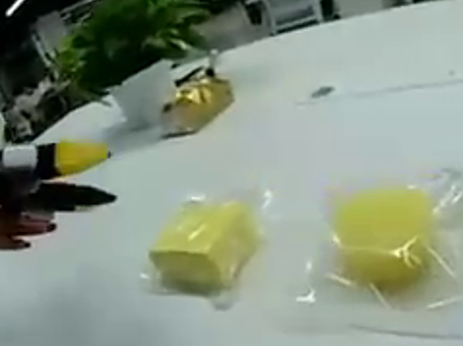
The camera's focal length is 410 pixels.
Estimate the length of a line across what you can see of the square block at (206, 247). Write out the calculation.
Actual size ≈ 10.1 cm
Opposite edges: (152, 247), (256, 247)
Apparent size = 256 − 152 = 104 px
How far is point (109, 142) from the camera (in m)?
1.008
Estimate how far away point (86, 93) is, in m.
0.891
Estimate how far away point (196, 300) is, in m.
0.364
